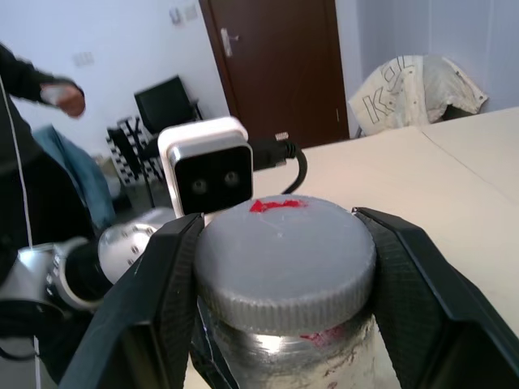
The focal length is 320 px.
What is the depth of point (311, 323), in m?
0.07
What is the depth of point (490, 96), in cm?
96.1
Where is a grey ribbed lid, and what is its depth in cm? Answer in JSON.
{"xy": [285, 262], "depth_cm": 7.9}
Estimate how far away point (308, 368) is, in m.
0.08
